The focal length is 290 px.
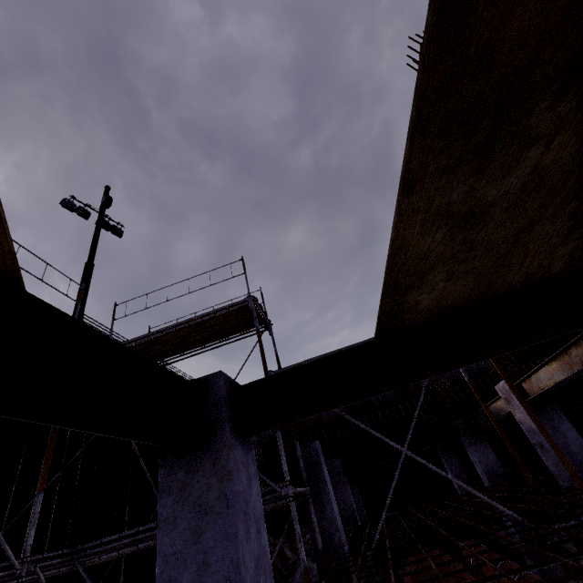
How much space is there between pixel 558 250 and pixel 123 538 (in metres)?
7.31

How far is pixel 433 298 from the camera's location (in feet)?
7.38

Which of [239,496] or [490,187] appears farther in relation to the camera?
[239,496]

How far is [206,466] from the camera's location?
7.41ft

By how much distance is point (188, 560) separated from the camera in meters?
1.97

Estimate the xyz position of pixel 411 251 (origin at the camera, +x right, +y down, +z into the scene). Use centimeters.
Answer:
(71, -23, 172)

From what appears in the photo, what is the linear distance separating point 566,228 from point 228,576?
10.4 ft

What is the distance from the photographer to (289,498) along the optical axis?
15.3ft

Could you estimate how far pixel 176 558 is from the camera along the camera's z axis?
6.52 feet

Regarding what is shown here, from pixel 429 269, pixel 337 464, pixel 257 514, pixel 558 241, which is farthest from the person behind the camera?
pixel 337 464

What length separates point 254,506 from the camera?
2385mm

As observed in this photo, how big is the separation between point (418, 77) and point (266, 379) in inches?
93.1

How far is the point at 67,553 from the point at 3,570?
3.11 feet

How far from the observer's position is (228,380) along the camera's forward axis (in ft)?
9.07

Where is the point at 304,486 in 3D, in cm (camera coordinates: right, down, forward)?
(25, 366, 546)

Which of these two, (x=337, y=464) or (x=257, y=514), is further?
(x=337, y=464)

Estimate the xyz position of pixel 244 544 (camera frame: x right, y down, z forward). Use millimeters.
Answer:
(-325, 1751, 2020)

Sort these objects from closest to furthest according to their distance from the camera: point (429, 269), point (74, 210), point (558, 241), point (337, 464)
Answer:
point (429, 269)
point (558, 241)
point (337, 464)
point (74, 210)

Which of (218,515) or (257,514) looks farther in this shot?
(257,514)

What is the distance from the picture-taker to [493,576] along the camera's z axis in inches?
100

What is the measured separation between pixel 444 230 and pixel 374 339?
4.10 ft

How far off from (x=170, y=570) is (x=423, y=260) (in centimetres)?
264

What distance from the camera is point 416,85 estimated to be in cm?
100
